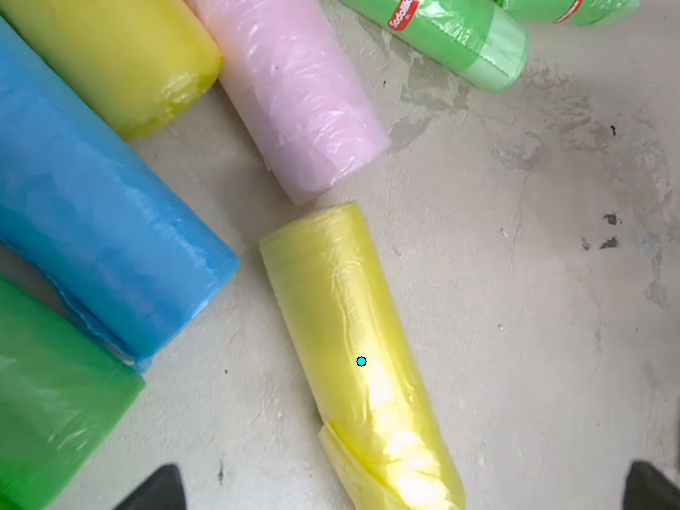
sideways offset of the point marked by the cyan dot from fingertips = 1.8 cm to the left
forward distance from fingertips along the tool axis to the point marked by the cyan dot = 7.2 cm
